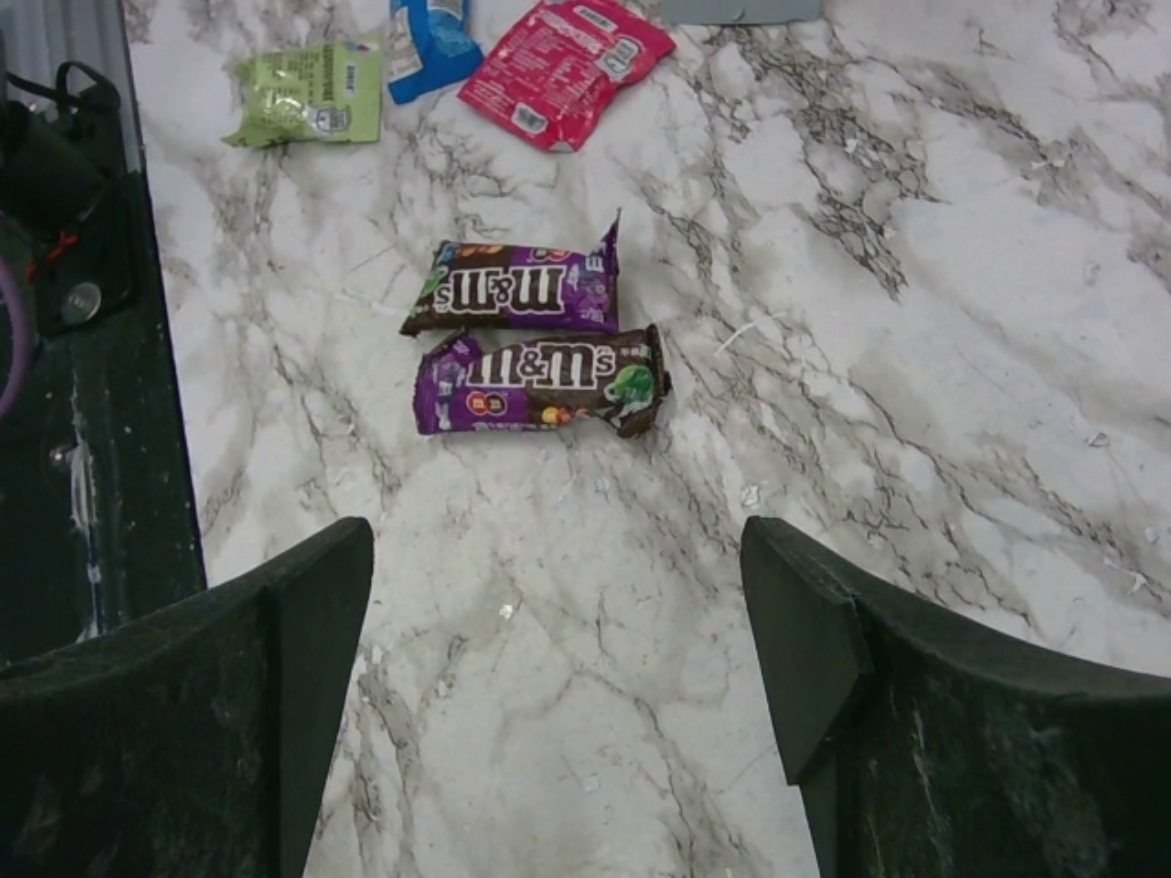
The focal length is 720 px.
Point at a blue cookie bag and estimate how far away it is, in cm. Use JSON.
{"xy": [432, 53], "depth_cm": 43.1}
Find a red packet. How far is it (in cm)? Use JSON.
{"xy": [562, 63], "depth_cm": 41.4}
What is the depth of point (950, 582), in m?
0.294
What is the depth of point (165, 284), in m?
0.451
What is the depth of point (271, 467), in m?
0.390
